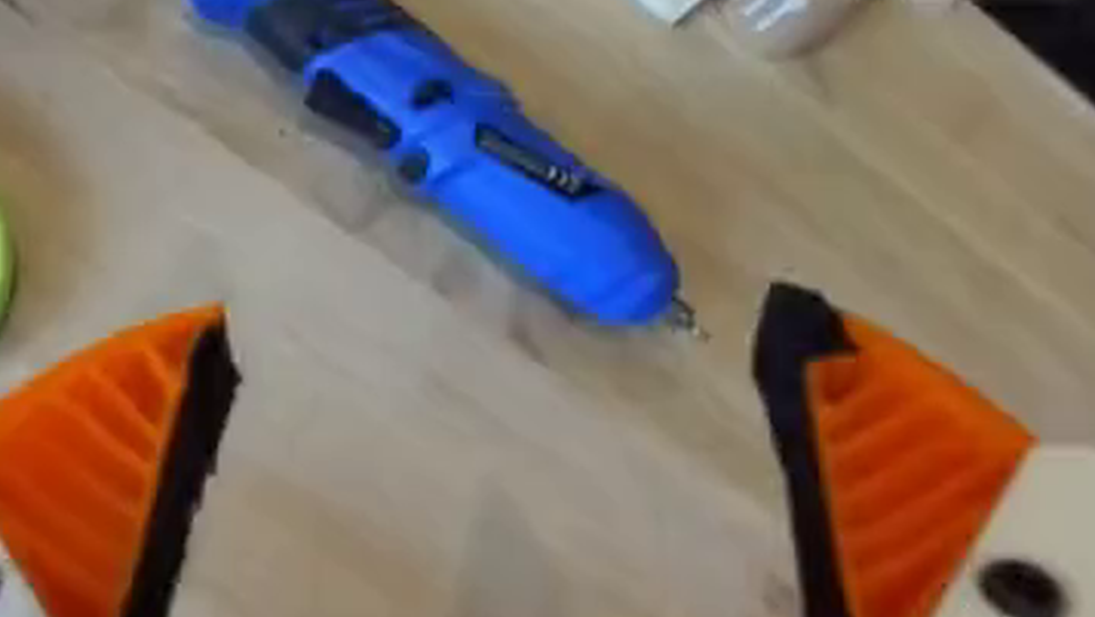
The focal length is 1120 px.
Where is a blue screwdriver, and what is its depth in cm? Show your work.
Pixel: (427, 124)
Edges: (407, 189), (493, 77)
Size in the image = sqrt((493 - 407)^2 + (189 - 77)^2) = 141 px
True size ≈ 5.1 cm
Distance = focal length * true size / size in the image = 1120 * 5.1 / 141 = 40.5 cm
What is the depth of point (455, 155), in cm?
39.7
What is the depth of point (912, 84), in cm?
58.8
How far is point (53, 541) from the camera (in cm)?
12.7
